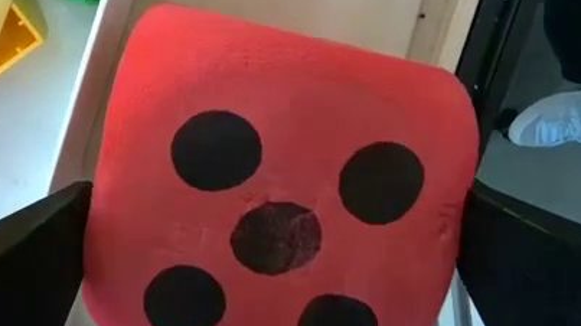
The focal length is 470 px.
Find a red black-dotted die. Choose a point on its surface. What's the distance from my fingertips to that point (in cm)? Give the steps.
Where the fingertips would meet: pixel (268, 198), depth ≈ 11.0 cm
Red black-dotted die: pixel (280, 230), depth ≈ 8.5 cm
Ahead = object depth − fingertip depth = 8.5 − 11.0 = -2.5 cm
Right of the fingertips ≈ 0.0 cm
Down from the fingertips ≈ 0.2 cm
Straight-line distance = √(ahead² + right² + down²) = √((-2.5)² + 0.0² + 0.2²) = 2.5 cm
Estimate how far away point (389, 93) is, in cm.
8.3
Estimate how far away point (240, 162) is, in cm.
8.3
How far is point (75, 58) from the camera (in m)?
0.150
